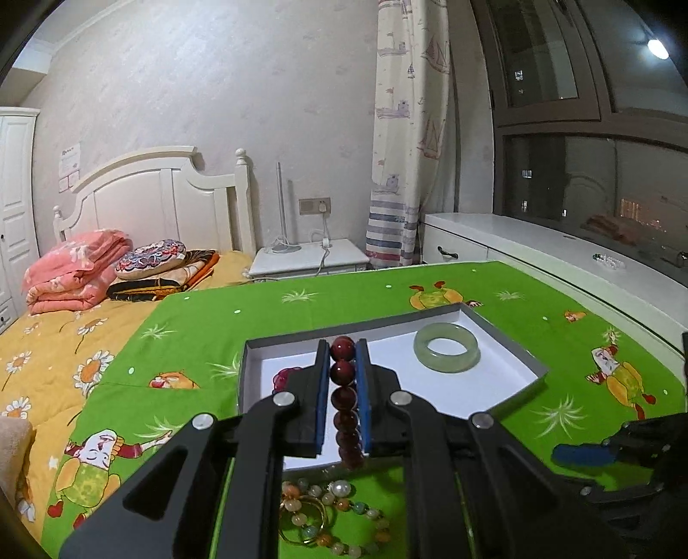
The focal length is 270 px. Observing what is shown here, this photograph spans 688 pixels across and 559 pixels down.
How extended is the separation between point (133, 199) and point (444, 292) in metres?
1.598

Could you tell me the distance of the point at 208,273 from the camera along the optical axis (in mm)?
1075

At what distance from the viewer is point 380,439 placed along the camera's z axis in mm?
62

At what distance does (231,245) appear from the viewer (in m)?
1.340

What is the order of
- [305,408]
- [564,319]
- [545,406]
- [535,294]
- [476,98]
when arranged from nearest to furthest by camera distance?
1. [305,408]
2. [545,406]
3. [564,319]
4. [535,294]
5. [476,98]

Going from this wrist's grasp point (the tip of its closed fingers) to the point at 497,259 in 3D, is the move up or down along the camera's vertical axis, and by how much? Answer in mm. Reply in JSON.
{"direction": "up", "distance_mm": 98}

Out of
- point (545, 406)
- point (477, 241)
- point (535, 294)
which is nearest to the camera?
point (545, 406)

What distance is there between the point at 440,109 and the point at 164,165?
1363 millimetres

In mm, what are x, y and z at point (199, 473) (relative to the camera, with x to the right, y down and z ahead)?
(-33, 44, 43)

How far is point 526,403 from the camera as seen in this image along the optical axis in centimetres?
19.8

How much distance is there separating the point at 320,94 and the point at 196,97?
2.294 feet

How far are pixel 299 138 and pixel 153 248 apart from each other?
91.2 centimetres

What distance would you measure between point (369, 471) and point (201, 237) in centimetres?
143.5

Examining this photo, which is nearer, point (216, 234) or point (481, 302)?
point (481, 302)

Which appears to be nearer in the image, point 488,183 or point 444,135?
point 444,135

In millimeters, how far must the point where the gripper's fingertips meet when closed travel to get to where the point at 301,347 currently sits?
180

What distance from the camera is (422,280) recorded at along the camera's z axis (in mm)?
501

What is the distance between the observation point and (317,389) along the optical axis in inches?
3.30

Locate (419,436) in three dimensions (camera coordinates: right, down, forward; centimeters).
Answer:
(1.9, 3.9, 5.7)

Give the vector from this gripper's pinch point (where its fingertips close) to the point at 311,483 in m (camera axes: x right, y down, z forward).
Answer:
(-0.022, 0.108, 0.019)

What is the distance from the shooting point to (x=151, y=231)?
120.5cm

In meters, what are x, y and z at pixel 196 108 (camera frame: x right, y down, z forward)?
(-0.795, -0.949, 1.049)

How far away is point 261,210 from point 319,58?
93.7 centimetres

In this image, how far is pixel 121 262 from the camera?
85.0 centimetres

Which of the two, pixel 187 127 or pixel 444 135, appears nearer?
pixel 444 135

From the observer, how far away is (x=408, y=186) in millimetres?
949

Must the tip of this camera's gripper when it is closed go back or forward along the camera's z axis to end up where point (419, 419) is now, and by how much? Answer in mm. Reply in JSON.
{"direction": "back", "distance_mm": 67}
